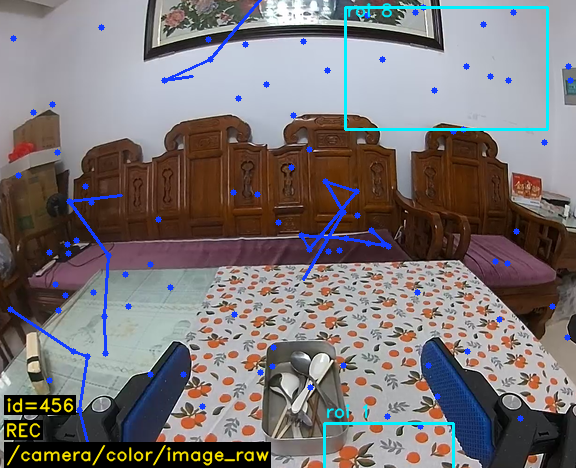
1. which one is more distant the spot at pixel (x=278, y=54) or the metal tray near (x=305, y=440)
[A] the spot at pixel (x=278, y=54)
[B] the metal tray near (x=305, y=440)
A
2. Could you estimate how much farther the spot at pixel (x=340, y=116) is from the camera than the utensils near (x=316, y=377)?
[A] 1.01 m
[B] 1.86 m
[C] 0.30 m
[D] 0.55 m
A
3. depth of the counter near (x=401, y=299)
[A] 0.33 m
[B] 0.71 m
B
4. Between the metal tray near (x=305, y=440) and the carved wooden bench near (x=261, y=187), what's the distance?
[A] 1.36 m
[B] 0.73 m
A
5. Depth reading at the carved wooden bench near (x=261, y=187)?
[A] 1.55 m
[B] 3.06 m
A
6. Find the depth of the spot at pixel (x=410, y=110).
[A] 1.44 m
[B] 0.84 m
A
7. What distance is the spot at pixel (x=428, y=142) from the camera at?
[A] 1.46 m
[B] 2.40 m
A
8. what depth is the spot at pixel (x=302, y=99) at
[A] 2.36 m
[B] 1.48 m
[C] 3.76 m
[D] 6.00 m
B
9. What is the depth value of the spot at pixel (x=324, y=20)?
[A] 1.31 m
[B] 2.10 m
A
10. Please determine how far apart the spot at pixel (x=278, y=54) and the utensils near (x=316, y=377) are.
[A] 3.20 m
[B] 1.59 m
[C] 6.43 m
B
